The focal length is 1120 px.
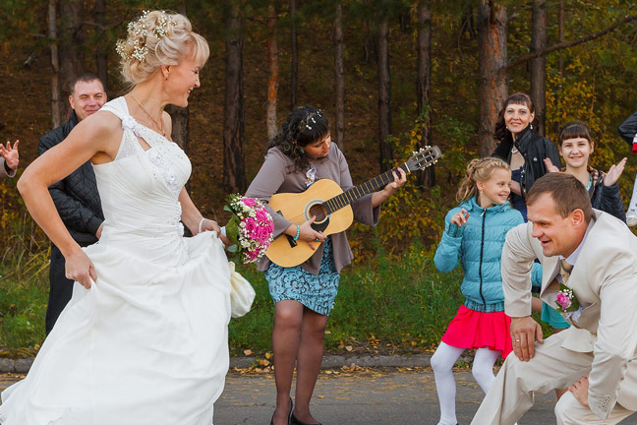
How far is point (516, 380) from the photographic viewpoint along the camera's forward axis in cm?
507

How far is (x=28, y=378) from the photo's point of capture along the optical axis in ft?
16.1

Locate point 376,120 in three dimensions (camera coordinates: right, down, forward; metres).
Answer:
(1.46, -2.29, 27.95)

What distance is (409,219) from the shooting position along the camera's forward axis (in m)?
18.2

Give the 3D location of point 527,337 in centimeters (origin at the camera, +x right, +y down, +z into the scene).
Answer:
(96, 58, 512)

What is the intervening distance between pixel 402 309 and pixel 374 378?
1.67 meters

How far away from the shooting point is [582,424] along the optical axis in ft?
15.6

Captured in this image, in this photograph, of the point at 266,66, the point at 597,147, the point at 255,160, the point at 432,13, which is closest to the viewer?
the point at 432,13

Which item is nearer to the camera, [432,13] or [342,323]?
[342,323]

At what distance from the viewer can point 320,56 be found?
3179 centimetres

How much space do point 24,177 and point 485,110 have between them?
11469 millimetres

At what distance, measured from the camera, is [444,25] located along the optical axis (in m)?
14.5

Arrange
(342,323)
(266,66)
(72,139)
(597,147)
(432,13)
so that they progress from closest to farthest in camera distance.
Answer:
(72,139) → (342,323) → (432,13) → (597,147) → (266,66)

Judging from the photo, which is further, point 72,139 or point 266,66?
point 266,66

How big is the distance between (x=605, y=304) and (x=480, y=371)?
8.26 ft

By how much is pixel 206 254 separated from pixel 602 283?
182 centimetres

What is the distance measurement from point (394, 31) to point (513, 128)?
2496cm

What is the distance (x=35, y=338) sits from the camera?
34.3 feet

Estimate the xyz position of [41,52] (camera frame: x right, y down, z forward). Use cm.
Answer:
(-768, -443, 3160)

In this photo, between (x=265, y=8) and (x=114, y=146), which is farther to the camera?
(x=265, y=8)

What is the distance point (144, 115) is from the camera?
518 centimetres

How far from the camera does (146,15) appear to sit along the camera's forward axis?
5109 millimetres

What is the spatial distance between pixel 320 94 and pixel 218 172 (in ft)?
17.3
